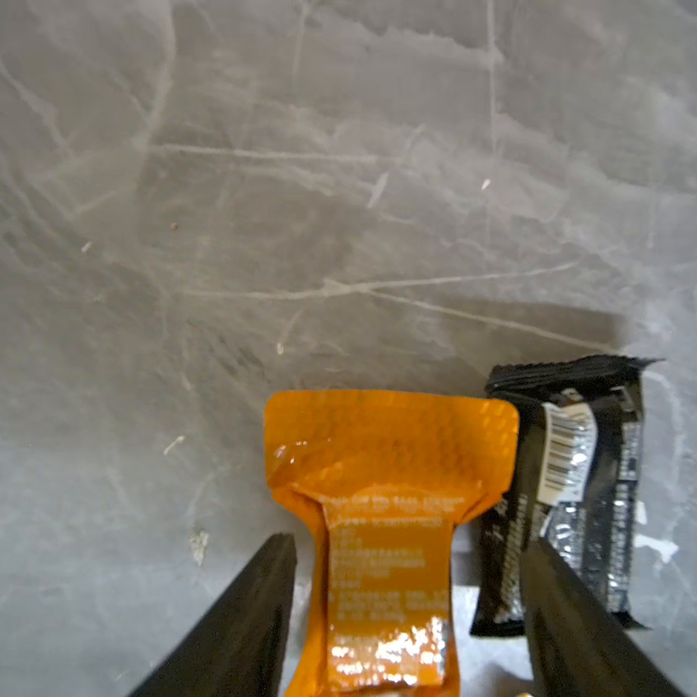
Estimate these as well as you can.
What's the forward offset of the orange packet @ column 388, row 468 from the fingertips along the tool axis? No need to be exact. approximately 0.02 m
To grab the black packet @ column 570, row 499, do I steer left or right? right
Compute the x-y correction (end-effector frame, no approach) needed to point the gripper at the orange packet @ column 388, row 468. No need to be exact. 0.00 m to the left and 0.01 m up
